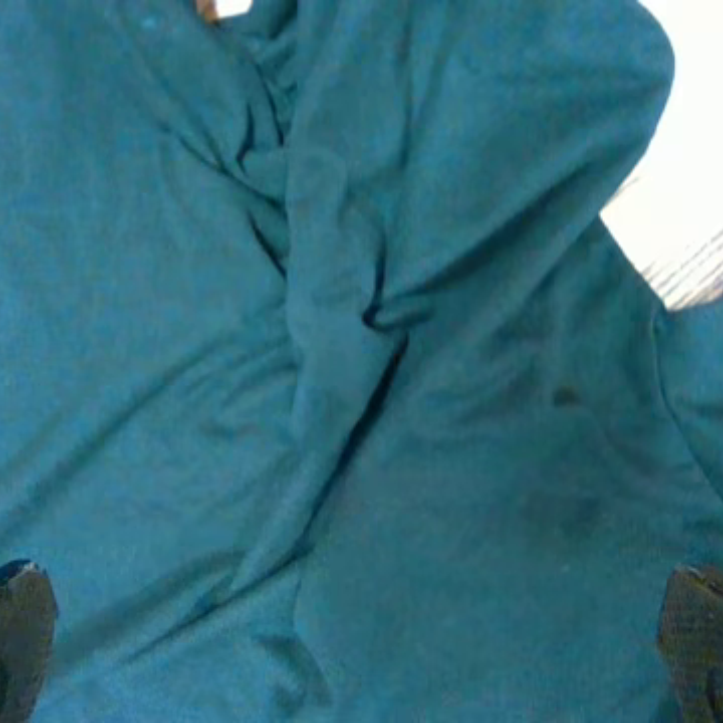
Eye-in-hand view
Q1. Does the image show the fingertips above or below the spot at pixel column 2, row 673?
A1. above

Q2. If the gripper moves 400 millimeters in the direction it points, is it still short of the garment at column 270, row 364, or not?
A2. nope

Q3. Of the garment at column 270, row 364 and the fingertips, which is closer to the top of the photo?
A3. the garment at column 270, row 364

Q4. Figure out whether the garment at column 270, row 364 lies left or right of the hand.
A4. left

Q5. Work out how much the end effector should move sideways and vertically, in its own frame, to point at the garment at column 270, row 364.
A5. left by 38 millimeters, then down by 48 millimeters

